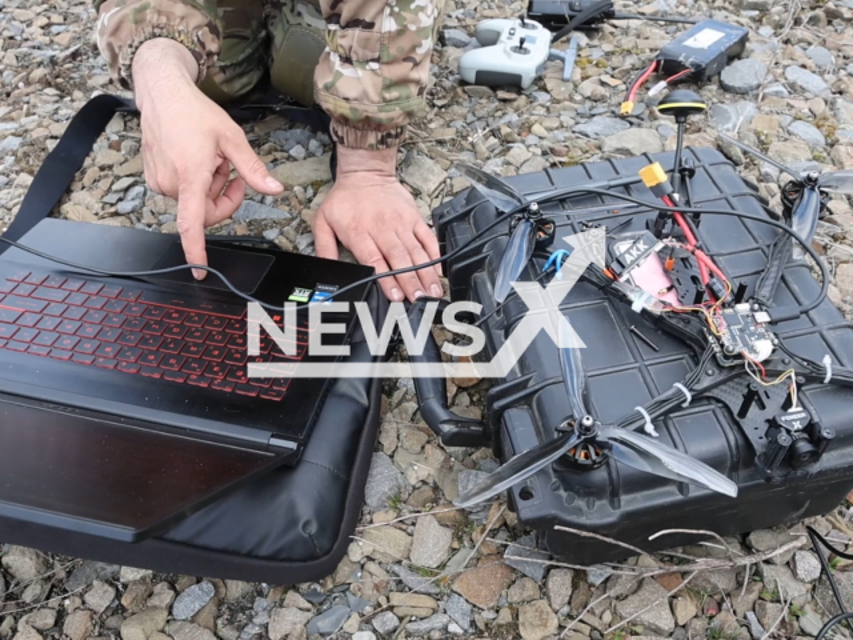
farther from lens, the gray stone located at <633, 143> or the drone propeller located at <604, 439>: The gray stone
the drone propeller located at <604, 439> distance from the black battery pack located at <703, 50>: 0.83 m
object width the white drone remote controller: 0.14 m
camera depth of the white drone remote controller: 1.43 m
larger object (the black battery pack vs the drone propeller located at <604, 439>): The drone propeller
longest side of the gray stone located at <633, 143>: 0.08 m
